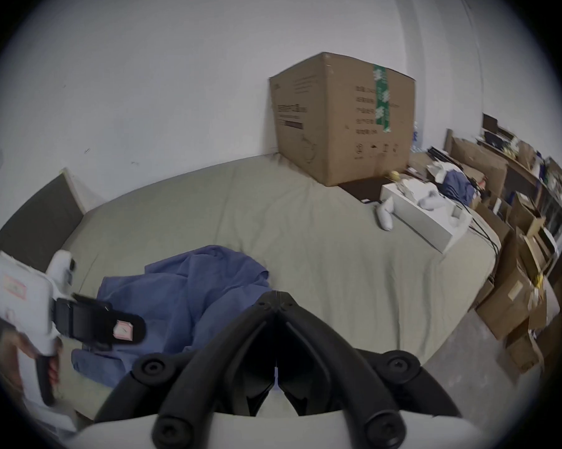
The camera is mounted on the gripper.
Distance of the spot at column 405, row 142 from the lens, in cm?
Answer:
65.5 centimeters.
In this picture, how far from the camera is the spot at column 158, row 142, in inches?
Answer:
31.7 inches.
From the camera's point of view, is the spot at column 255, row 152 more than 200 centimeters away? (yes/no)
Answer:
No.
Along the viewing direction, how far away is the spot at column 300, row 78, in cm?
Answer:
55.6 centimeters.
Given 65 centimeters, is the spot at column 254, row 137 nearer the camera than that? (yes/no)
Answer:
No.
